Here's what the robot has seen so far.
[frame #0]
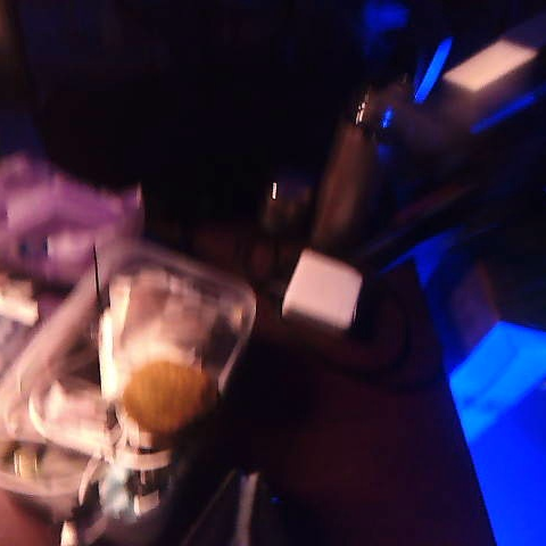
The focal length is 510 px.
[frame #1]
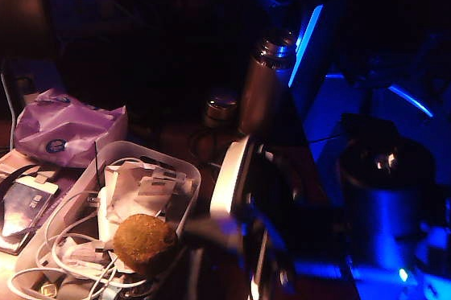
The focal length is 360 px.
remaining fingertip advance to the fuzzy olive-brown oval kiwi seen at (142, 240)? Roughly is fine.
About 21 centimeters.
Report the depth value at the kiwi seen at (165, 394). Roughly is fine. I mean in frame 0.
About 37 centimeters.
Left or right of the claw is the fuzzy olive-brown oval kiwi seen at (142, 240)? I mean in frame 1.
Left.
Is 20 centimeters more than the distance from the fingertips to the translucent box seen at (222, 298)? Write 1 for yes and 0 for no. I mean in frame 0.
0
